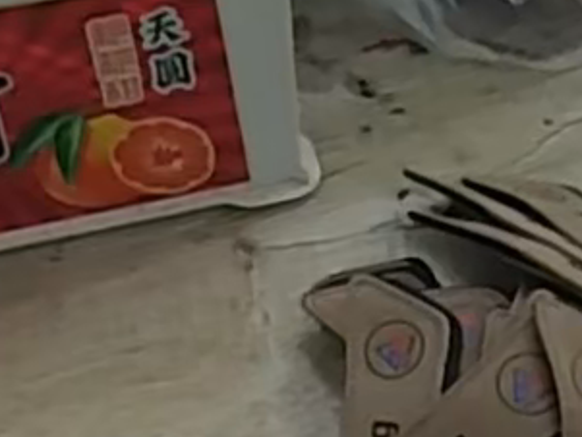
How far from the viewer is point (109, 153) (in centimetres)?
60.9

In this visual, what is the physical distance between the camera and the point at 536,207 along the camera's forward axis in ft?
1.915

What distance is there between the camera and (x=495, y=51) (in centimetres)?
68.8

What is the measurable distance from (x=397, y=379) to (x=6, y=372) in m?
0.188

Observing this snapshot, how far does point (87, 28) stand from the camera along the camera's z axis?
1.824ft

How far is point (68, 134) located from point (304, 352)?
15.3cm

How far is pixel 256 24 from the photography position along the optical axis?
22.57 inches

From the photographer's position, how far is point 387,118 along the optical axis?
68.3cm

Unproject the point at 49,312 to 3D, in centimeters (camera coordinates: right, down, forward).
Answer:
(-11.6, 4.6, 60.0)

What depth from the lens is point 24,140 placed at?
59.2 centimetres

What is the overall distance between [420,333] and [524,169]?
0.570 ft

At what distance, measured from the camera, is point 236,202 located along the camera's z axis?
0.646 metres

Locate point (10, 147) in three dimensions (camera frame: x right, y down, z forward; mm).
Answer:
(-131, -33, 593)

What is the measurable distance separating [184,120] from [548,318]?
216 millimetres

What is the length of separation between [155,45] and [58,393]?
16.4 cm

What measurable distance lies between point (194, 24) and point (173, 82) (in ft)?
0.106

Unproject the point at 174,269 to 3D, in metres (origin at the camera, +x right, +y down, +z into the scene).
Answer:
(-0.057, 0.026, 0.614)

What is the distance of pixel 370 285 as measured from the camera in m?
0.528
